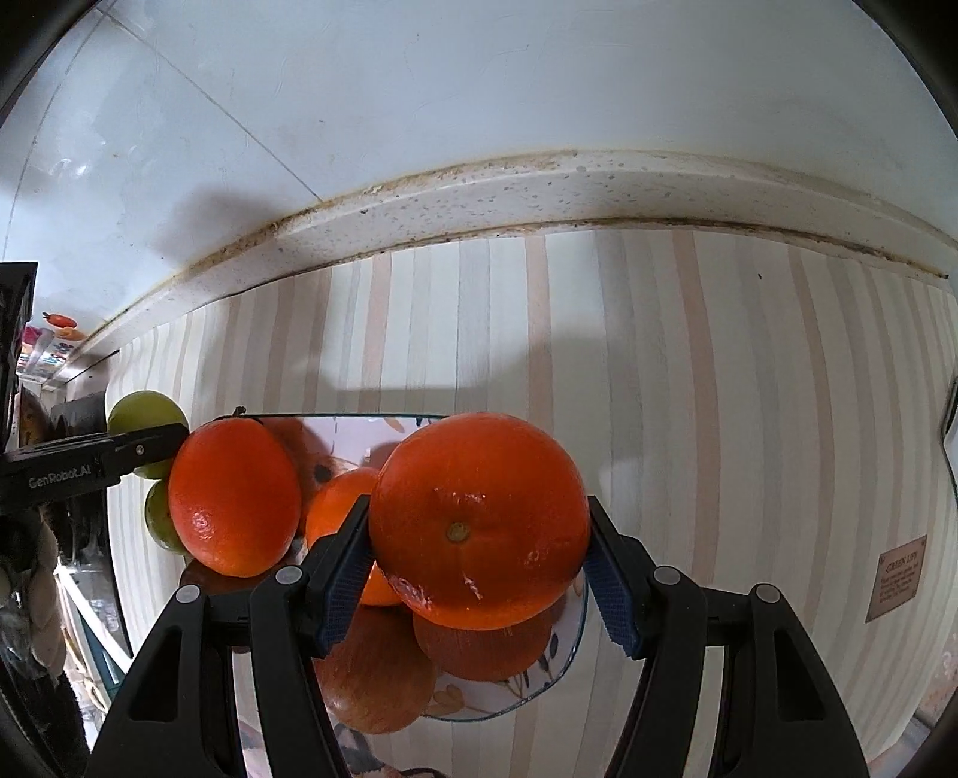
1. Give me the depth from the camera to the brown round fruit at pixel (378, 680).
11.4cm.
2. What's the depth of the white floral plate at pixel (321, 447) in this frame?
18.9cm.
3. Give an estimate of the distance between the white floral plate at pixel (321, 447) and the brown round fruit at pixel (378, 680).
12.3cm.
